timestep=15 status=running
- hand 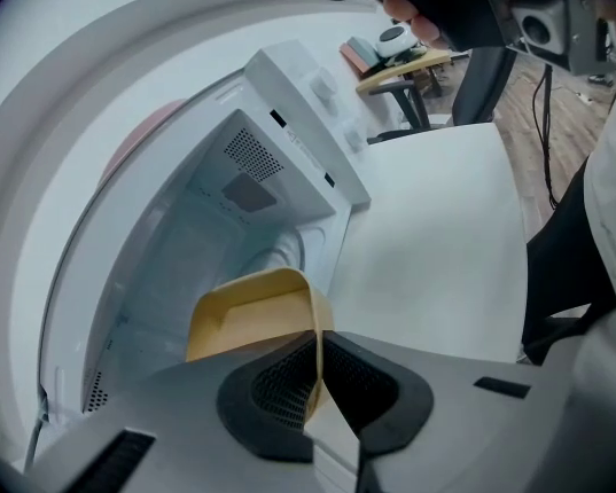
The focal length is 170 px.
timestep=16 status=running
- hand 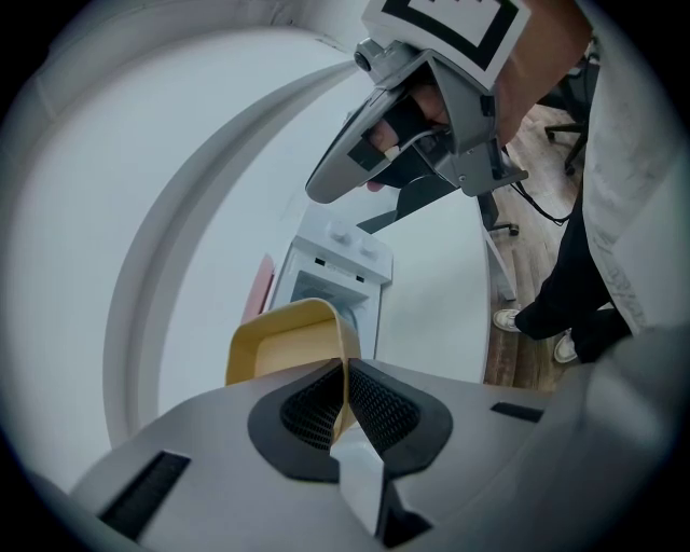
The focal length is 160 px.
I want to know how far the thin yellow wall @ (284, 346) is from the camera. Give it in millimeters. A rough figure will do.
about 164 mm
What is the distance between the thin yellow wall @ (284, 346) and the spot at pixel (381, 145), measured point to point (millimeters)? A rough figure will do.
about 198 mm
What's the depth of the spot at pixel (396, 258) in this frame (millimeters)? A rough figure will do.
about 414 mm
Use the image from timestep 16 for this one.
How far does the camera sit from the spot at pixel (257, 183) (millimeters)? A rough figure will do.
about 656 mm
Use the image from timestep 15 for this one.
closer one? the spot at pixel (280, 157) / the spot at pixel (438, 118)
the spot at pixel (280, 157)
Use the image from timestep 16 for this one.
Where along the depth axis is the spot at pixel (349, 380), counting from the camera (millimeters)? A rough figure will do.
about 98 mm
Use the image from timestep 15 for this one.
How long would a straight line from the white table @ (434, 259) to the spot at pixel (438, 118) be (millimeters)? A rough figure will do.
about 1834 mm
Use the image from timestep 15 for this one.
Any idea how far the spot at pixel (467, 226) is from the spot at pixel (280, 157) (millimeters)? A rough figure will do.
about 231 mm
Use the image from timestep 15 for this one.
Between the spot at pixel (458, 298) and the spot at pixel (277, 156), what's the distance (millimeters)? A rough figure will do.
about 244 mm
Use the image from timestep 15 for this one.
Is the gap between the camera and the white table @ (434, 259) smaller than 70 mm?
nope
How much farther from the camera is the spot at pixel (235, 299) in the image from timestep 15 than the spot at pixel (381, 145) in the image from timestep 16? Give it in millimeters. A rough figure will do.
95 mm
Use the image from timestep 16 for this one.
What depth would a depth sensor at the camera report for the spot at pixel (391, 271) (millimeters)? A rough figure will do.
about 409 mm
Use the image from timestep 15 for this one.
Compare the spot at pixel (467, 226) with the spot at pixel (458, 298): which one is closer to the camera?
the spot at pixel (458, 298)
